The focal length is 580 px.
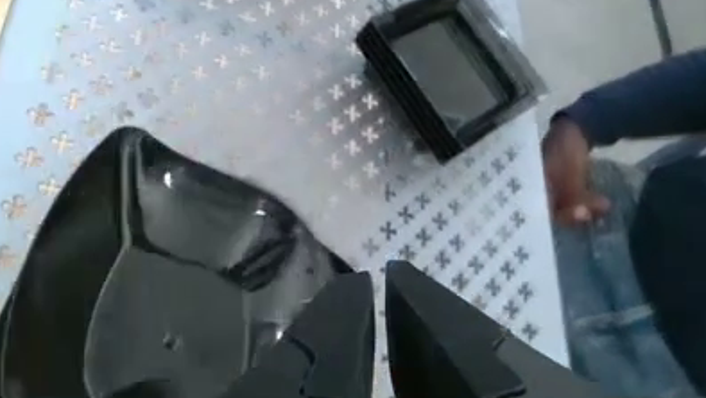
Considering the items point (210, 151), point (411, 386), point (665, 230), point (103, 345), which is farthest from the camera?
point (665, 230)

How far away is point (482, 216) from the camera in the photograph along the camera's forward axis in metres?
0.248

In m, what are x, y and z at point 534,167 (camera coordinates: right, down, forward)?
(0.083, -0.015, 0.271)

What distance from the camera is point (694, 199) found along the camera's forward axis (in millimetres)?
595

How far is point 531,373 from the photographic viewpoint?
0.066 m

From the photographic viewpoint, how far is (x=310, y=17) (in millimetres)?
245

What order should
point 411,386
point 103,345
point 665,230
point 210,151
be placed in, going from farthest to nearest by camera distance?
point 665,230, point 210,151, point 103,345, point 411,386

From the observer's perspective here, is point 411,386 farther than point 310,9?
No

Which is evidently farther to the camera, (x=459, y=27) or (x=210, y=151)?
(x=459, y=27)

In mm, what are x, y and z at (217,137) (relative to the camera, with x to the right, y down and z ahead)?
(-49, -22, 204)

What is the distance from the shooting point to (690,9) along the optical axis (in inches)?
73.85

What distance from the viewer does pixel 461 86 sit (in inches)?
9.36

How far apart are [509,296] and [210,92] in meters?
0.142

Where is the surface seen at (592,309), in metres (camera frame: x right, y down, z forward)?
(0.232, 0.107, 0.583)

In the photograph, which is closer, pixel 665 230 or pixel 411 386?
pixel 411 386

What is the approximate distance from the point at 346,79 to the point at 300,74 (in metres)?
0.021

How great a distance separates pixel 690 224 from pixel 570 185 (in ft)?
0.380

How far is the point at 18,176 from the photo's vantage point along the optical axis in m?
0.168

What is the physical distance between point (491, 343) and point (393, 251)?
14.8 centimetres

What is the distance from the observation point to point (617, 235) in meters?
0.634

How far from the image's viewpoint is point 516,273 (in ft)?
0.802

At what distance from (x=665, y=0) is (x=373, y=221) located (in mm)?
1999

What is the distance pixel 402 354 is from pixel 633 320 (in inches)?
22.81
